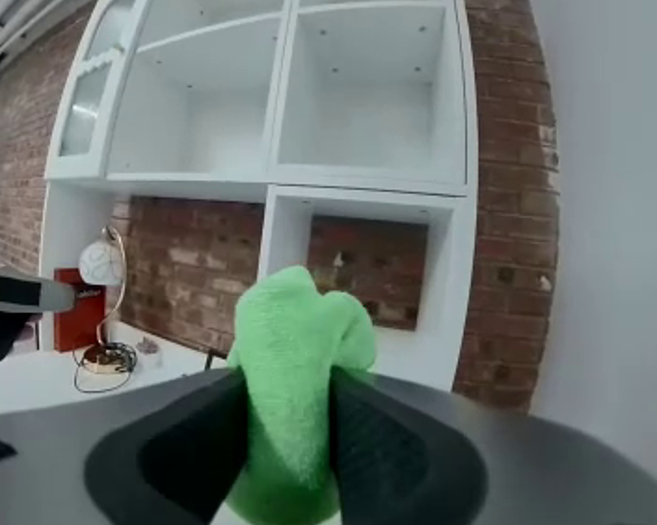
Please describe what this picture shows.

A gripper holds a green cloth in front of a white shelving unit set against a brick wall, with a lamp and a red object standing on a white surface to the left.

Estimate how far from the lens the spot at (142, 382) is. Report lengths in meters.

It's 0.632 m away.

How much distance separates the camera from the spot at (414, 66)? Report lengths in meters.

Estimated at 0.518 m.

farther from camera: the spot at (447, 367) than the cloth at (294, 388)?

Yes.

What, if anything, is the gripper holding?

The gripper is holding a soft green cloth between its fingers.

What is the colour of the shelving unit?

White

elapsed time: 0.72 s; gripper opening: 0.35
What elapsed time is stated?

0.72 s

